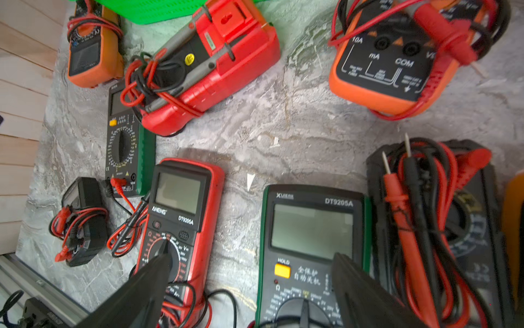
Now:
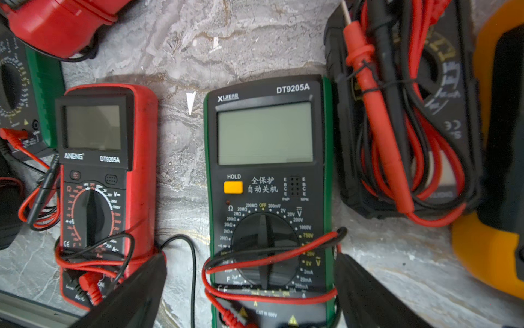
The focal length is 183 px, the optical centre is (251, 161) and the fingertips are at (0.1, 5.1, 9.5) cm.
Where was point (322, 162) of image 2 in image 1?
[360, 268]
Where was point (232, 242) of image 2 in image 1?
[276, 317]
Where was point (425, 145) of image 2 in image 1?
[454, 285]
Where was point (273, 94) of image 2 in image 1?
[322, 203]
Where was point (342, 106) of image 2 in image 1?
[380, 226]
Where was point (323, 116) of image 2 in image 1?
[363, 229]
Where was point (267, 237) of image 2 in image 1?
[307, 323]
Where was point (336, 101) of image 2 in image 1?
[375, 220]
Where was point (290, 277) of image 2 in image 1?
out of view
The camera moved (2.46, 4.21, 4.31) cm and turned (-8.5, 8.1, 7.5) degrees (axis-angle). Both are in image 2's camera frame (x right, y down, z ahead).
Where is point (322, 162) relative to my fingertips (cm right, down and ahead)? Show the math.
In image 1: (360, 268)
Lens distortion: small, but non-square pixels can throw off triangulation
Estimated depth ≈ 11.1 cm
Right of the camera = (x − centre x) × depth ÷ focal length = (322 − 251) × 11.1 ÷ 183 = 4.3 cm
Down from the camera = (y − centre y) × depth ÷ focal length = (162 − 161) × 11.1 ÷ 183 = 0.1 cm
From the fingertips = (right, down, depth) − fingertips = (4.3, 0.1, 11.1) − (0.1, 5.1, 9.5) = (4.2, -5.0, 1.6) cm
Is that point where the fingertips would close? no
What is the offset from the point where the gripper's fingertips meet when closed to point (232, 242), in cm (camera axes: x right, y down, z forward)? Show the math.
In image 1: (276, 317)
Lens distortion: small
With the camera's turn undone = (276, 317) rotated by (8.5, -8.1, -7.5) degrees = (265, 271)
Shift in x = 265 − 232 = 33 px
Pixels from centre = 265 − 251 = 14 px
Depth = (focal length × move right − pixels from centre × move ahead) ÷ shift = (183 × 2.46 − 14 × 4.31) ÷ 33 = (450.18 − 60.34) ÷ 33 = 389.84 ÷ 33 = 11.8 cm
Right of the camera ≈ -1.2 cm
Down from the camera ≈ 4.8 cm
From the fingertips = (right, down, depth) − fingertips = (-1.2, 4.8, 11.8) − (0.1, 5.1, 9.5) = (-1.3, -0.3, 2.3) cm
Is that point where the fingertips would close? no
